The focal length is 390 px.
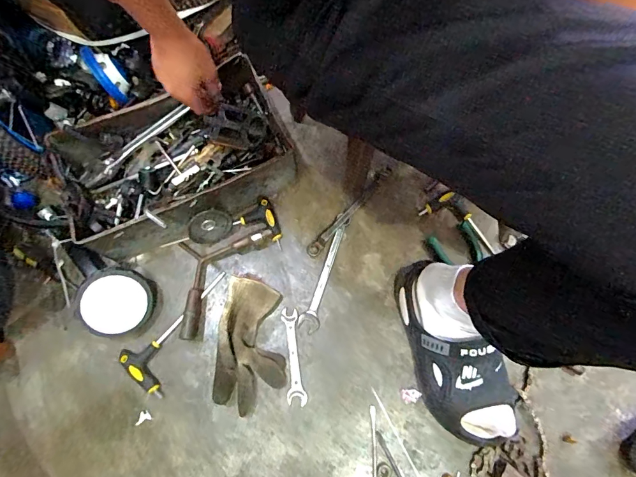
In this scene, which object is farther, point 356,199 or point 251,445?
point 356,199

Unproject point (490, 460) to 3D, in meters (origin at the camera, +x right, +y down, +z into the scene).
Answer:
(0.251, 0.322, 0.559)

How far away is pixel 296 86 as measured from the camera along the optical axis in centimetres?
30.6

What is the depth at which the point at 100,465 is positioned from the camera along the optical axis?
1.878ft

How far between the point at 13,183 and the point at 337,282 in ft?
1.960

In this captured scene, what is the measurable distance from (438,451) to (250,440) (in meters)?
0.280

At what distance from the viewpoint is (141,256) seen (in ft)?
2.205

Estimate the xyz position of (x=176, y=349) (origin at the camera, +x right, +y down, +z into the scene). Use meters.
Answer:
(-0.227, 0.177, 0.618)

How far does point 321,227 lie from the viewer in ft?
2.222

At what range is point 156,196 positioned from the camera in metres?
0.656

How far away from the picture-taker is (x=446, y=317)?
20.80 inches

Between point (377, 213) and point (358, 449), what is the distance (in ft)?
1.240

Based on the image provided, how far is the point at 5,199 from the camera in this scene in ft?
2.226

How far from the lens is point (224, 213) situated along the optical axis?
649 millimetres

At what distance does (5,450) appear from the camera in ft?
1.929

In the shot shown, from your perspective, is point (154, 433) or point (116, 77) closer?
point (154, 433)

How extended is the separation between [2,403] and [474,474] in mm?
729

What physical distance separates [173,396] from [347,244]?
1.206 feet

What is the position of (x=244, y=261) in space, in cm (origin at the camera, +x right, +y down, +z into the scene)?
(-12.8, 4.1, 67.1)

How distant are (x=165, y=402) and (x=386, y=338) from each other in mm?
358

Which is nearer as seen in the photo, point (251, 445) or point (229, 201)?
point (251, 445)
